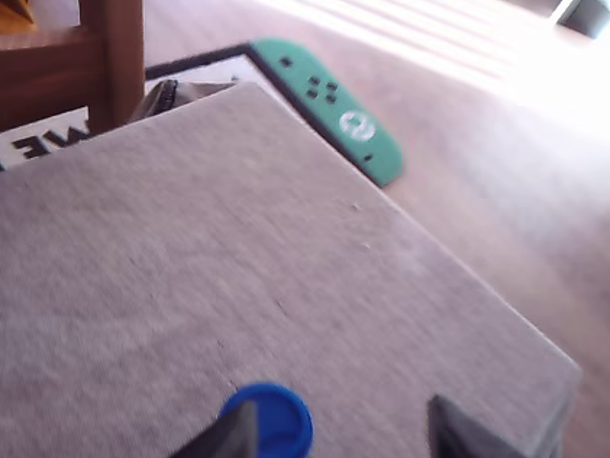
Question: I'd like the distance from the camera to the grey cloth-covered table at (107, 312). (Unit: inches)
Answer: 12 inches

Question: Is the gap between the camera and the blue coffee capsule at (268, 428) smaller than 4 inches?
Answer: Nope

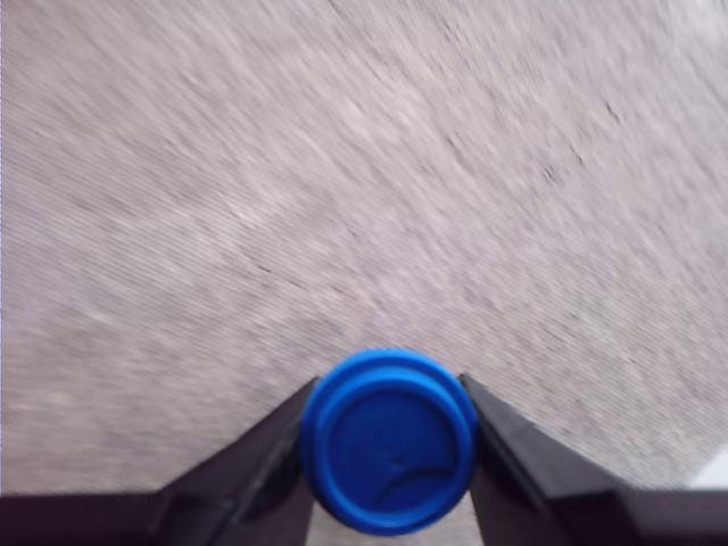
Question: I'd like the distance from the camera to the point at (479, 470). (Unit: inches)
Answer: 4 inches

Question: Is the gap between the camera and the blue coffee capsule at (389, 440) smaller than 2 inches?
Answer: Nope

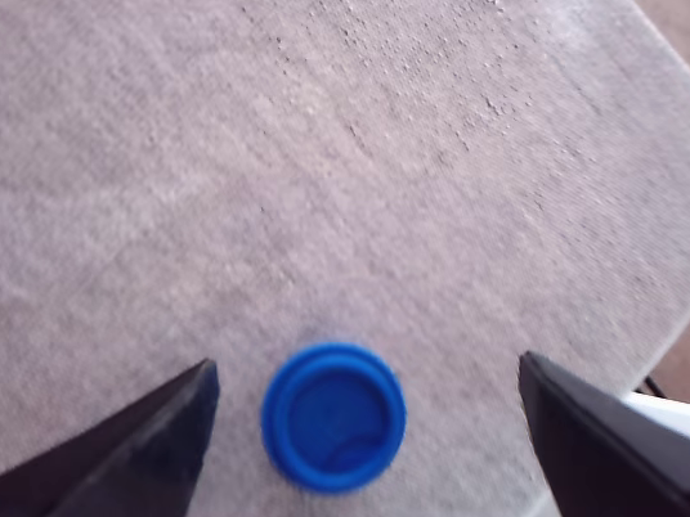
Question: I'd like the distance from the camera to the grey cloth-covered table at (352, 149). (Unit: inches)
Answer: 8 inches

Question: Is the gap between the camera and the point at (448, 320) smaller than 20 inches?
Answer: Yep

